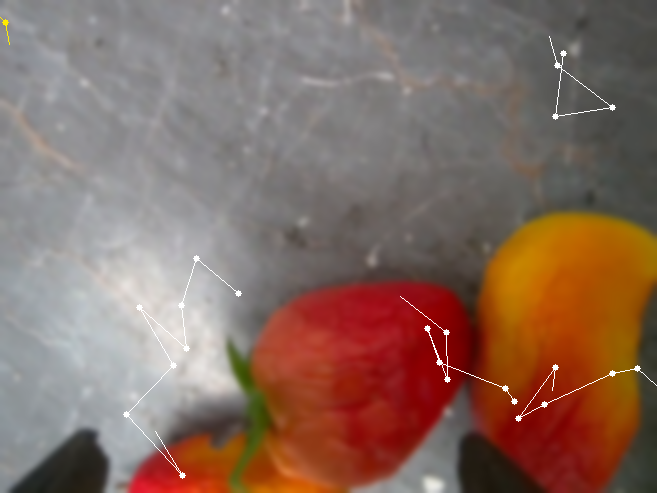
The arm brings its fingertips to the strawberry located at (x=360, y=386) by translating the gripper 2.2 cm to the right, 0.5 cm up and 1.3 cm forward.
